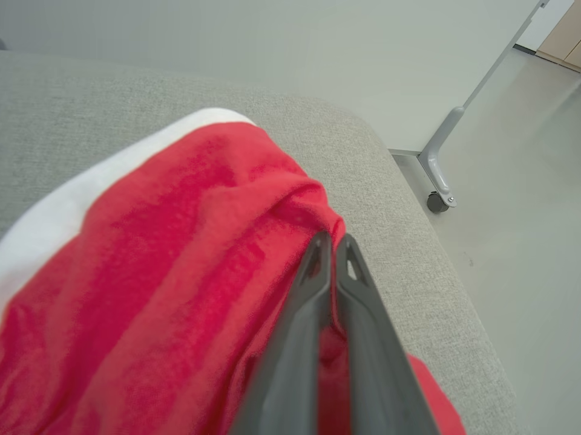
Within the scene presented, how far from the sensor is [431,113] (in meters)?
0.743

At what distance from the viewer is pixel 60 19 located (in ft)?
1.512

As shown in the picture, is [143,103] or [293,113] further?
[293,113]

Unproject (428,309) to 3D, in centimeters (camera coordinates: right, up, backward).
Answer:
(9.7, -6.5, -20.2)

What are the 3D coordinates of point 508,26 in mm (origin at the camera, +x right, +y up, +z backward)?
(478, 423, -593)

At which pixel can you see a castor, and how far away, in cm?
[437,203], 81.2 cm

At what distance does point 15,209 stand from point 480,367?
28.9cm

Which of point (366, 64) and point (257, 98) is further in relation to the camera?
point (366, 64)

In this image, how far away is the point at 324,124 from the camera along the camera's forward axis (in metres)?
0.315

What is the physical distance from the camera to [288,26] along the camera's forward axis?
52.3 cm

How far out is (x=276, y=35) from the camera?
53.0 cm

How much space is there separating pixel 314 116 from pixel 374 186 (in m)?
0.107

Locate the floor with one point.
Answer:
[571,242]

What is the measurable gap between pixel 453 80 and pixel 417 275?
0.665 meters

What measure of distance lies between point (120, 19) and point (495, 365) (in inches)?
25.05

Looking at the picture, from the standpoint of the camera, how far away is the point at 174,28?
1.624ft

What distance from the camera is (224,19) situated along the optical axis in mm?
497

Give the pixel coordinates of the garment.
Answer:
(164, 272)

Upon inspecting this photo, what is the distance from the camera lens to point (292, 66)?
576 mm

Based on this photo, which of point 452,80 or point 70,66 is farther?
point 452,80
